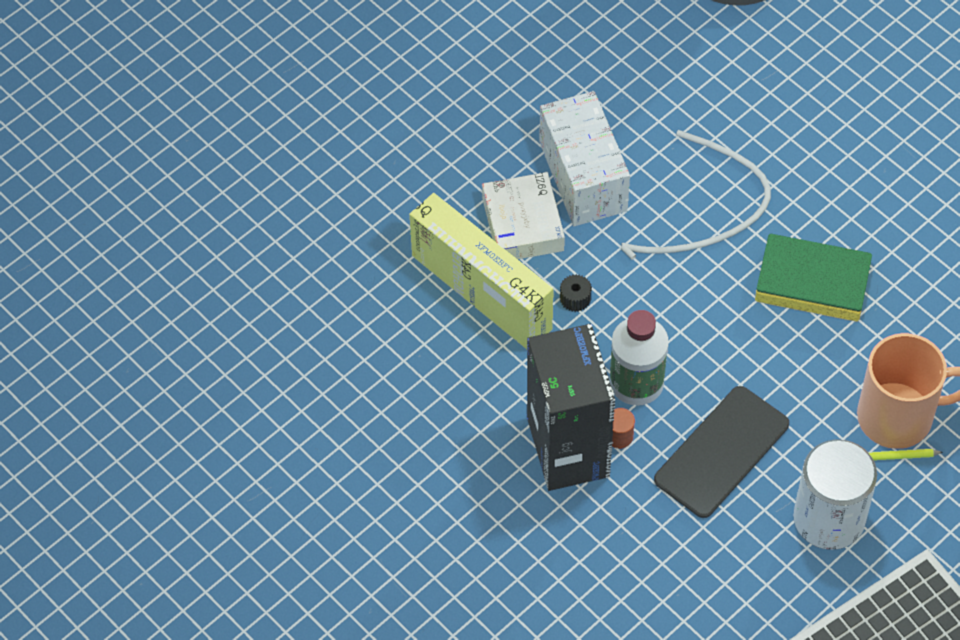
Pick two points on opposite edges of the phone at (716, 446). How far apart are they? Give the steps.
Real size ≈ 7.2 cm
Edge pixels: (696, 428), (746, 473)
Size in pixels = sqrt((746 - 696)^2 + (473 - 428)^2) = 67 px
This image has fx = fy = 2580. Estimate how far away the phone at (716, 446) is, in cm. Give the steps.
Depth = focal length * real size / size in pixels = 2580 * 7.2 / 67 = 277.3 cm
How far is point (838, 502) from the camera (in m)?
2.562
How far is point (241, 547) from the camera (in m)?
2.665
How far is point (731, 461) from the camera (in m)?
2.699
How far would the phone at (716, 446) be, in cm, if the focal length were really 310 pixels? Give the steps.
Depth = focal length * real size / size in pixels = 310 * 7.2 / 67 = 33.3 cm
